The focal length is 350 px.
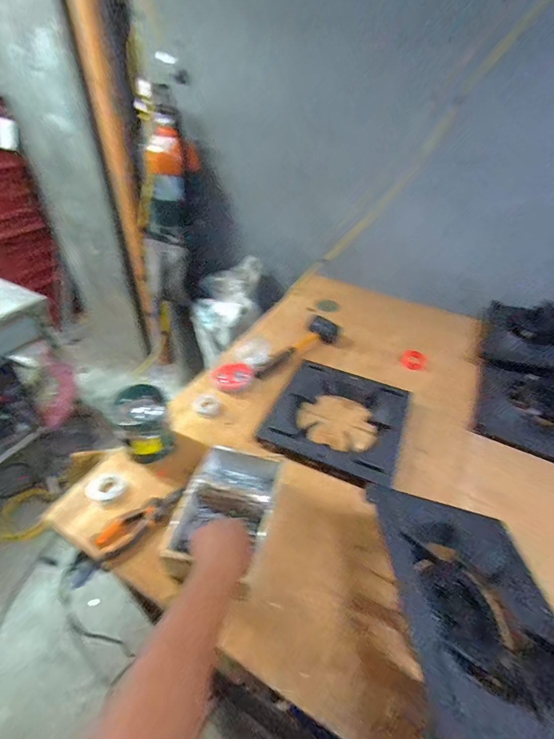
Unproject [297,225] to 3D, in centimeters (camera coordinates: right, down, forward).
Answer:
(8.2, -57.9, 141.6)

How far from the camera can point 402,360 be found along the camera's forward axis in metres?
1.09

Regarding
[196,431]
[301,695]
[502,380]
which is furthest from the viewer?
[502,380]

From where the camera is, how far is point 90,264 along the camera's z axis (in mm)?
1925

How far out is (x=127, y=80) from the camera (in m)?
1.25

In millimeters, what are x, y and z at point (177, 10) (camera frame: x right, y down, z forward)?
(-309, -1119, 1094)

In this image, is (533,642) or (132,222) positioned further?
(132,222)

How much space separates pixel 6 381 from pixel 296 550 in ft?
5.27

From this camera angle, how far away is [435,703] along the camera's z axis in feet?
1.35

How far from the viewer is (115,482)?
689 mm

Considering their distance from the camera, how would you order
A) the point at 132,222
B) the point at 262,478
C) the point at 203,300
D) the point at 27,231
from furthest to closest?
the point at 27,231
the point at 132,222
the point at 203,300
the point at 262,478

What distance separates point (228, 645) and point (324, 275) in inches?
54.07

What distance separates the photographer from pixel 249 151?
1.33m

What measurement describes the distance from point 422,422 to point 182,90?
4.604 feet

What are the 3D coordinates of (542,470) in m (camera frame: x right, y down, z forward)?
(0.610, 0.231, 0.806)

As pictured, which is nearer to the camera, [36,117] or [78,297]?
[36,117]

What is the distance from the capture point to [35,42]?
1.30 meters

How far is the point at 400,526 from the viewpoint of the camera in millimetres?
529

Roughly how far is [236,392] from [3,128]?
186.9 cm

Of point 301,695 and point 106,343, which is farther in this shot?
point 106,343

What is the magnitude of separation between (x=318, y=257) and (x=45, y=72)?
127.2 centimetres

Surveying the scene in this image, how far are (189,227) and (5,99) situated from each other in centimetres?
107.6

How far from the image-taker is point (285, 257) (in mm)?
1541
